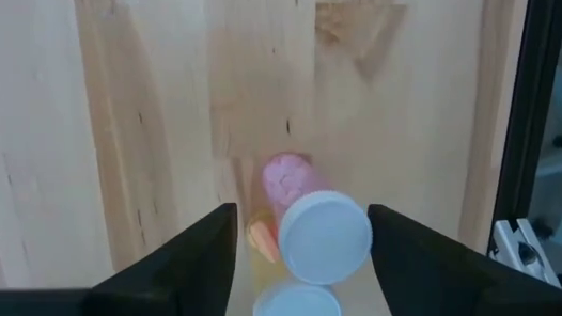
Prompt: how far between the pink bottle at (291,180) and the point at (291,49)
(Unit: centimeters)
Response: The distance is about 5.2 centimeters.

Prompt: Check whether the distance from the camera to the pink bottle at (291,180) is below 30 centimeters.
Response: yes

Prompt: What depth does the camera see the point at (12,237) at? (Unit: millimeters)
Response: I'd estimate 136 millimeters.

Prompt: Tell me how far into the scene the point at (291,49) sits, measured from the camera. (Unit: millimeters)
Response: Approximately 137 millimeters.

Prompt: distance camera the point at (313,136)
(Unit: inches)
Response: 5.8 inches or so.

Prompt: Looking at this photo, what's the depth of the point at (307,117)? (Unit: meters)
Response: The camera is 0.146 meters from the point at (307,117).

